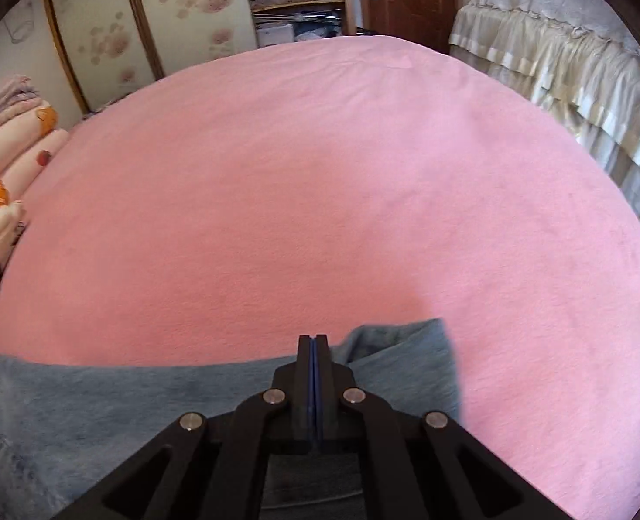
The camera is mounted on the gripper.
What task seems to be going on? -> The gripper seems to be folding or handling a piece of denim clothing.
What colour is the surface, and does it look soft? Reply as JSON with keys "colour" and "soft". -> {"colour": "pink", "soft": true}
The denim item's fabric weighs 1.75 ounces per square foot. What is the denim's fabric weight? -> The denim's fabric weighs 1.75 ounces per square foot.
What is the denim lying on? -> A pink blanket or bedspread
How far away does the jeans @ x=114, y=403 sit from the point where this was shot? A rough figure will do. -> 4 inches
